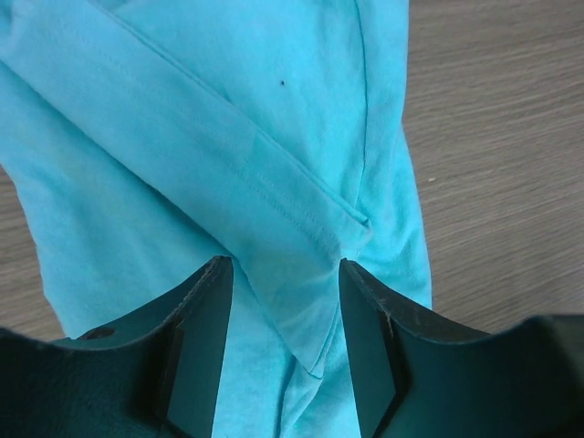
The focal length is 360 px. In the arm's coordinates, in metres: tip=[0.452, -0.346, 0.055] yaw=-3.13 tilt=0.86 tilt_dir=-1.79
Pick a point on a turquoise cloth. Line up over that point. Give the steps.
Turquoise cloth: pixel (179, 132)
Going straight down, the gripper lands at: (279, 261)
Error right in the image ≈ -0.041 m
Error up in the image ≈ 0.054 m
Image right, in the arm's axes = (cos(yaw), sin(yaw)) = (cos(-3.13), sin(-3.13)) = (-1.000, -0.012)
Image up, in the arm's axes = (-sin(yaw), cos(yaw)) = (0.012, -1.000)
Move = error right × image right + error up × image up = -0.041 × (-1.000, -0.012) + 0.054 × (0.012, -1.000) = (0.042, -0.054) m
Target = tip + move = (0.452, -0.346) + (0.042, -0.054) = (0.494, -0.400) m
Length of the move = √(0.042² + (-0.054)²) = 0.068 m
Lined up to begin with (within 0.02 m)? 0.068 ≥ 0.02, so no
